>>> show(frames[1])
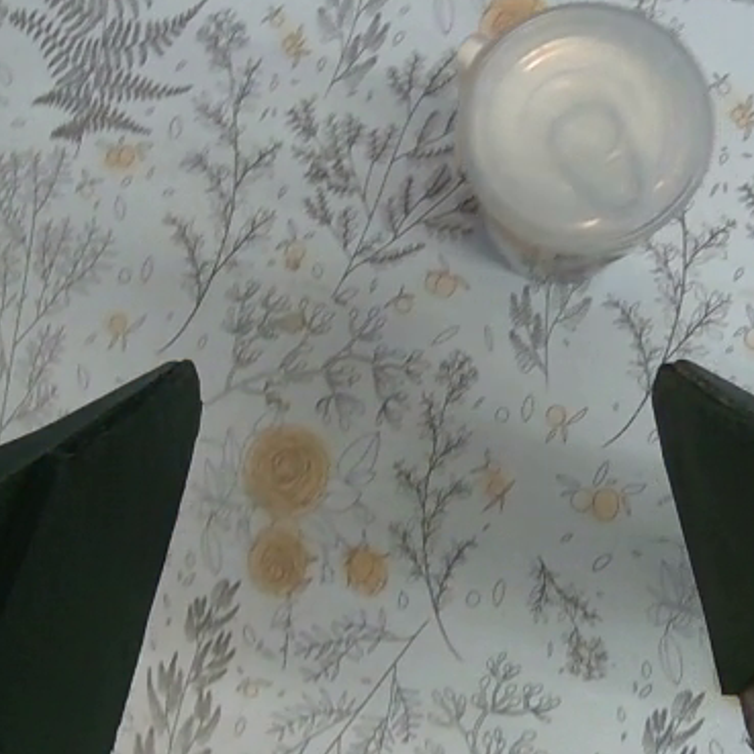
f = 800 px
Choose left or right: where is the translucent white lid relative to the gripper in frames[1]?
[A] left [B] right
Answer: [B]
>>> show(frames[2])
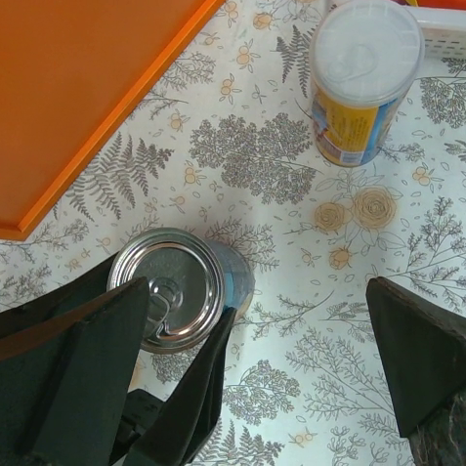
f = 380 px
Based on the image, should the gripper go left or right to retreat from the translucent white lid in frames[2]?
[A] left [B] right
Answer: [A]
